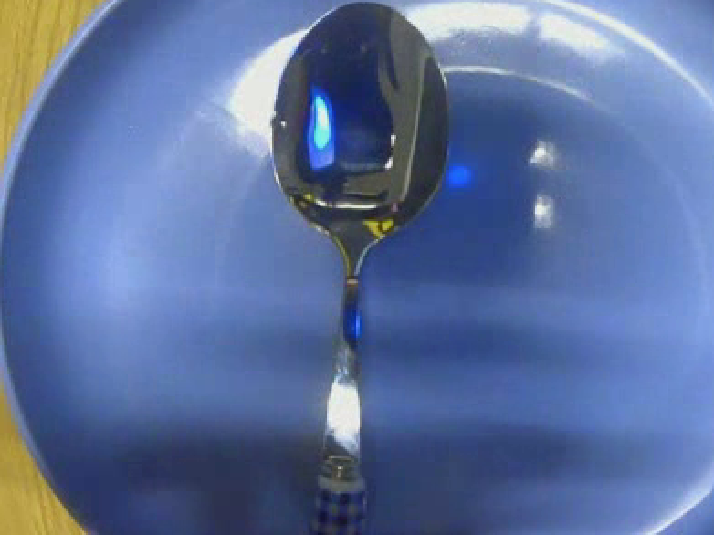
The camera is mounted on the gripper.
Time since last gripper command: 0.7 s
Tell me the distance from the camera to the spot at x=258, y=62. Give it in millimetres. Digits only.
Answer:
130
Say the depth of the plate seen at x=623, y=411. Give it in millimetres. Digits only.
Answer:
136
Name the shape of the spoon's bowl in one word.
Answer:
Oval
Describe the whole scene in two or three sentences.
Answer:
A shiny metal spoon with a blue and white checked handle lies on a blue plate. The plate rests on a yellowish-brown wooden surface, and bright light reflects off both the spoon and the plate.
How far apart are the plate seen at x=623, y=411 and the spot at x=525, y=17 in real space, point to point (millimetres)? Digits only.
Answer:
112
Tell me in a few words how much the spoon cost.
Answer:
Can't tell from the photo.
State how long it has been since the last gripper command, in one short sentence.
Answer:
It has been 0.7 s since the last gripper command.
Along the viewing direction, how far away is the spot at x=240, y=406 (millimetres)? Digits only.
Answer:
142
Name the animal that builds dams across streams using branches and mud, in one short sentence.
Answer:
Beavers build dams across streams using branches and mud.
